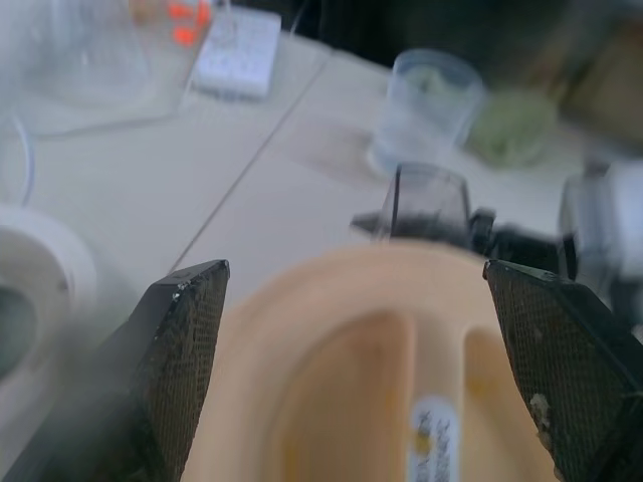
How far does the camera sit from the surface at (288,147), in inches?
18.0 inches
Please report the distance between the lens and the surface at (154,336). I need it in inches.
2.4 inches
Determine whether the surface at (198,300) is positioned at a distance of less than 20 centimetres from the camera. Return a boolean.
True
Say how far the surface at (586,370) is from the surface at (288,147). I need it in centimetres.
42.1 centimetres
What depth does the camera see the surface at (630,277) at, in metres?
0.142 metres
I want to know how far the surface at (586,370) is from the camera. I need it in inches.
2.5 inches
